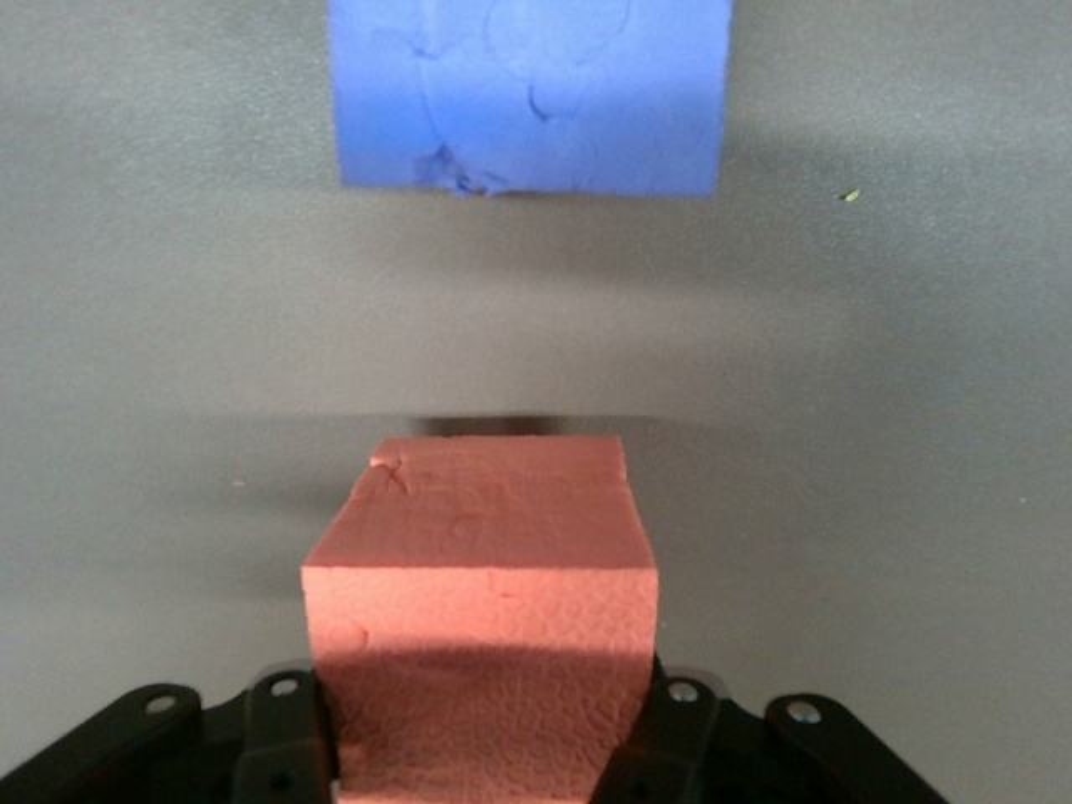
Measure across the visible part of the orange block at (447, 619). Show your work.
Physical size ≈ 6.0 cm
Opposite edges: (309, 619), (655, 619)
Apparent size = 655 - 309 = 346 px
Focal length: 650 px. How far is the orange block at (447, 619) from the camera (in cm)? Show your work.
Distance = focal length * physical size / apparent size = 650 * 6.0 / 346 = 11.3 cm
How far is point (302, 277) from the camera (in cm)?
16.8
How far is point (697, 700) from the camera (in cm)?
11.2
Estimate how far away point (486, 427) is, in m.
0.185
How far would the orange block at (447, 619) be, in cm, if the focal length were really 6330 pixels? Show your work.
Distance = focal length * physical size / apparent size = 6330 * 6.0 / 346 = 109.8 cm
